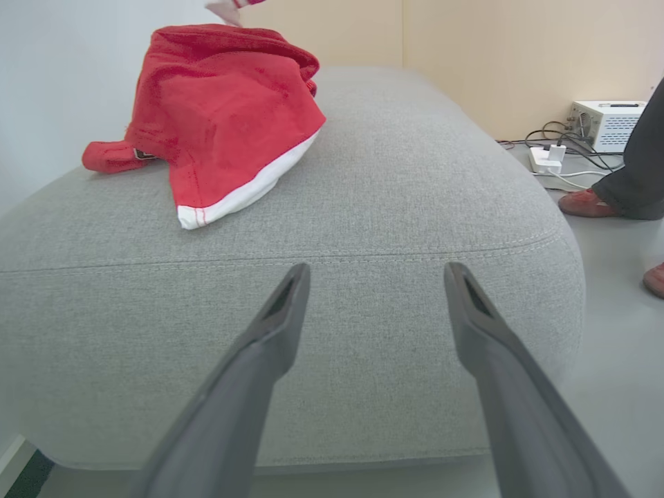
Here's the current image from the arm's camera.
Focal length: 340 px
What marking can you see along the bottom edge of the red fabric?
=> It has a white band along the edge, with thin red lines near one corner.
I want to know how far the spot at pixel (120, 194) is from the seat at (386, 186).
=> 0.219 m
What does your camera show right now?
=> My camera shows a crumpled red cloth item lying on a grey upholstered seat, with my open gripper in front and part of a person's legs and shoes off to the right.
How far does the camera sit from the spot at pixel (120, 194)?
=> 0.296 m
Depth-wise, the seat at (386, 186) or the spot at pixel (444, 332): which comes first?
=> the spot at pixel (444, 332)
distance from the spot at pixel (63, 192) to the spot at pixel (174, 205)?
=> 0.123 m
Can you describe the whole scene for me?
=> A bundle of red fabric with a white edge rests on a grey upholstered seat, and my two gripper fingers reach in from the bottom of the view. On the right, part of a person in dark trousers and reddish-brown shoes is visible, near a white box-shaped device and some cables. Behind the seat there are pale walls.
